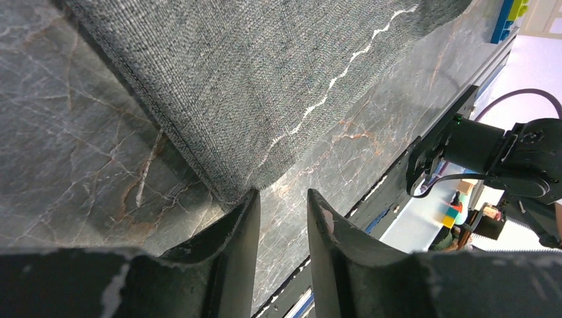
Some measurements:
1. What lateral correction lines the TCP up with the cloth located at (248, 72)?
left: 1.3 cm
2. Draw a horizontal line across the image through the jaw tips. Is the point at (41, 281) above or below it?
below
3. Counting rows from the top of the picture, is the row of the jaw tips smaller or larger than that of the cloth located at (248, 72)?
larger
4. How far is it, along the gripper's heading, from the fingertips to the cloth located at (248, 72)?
roughly 1.9 cm
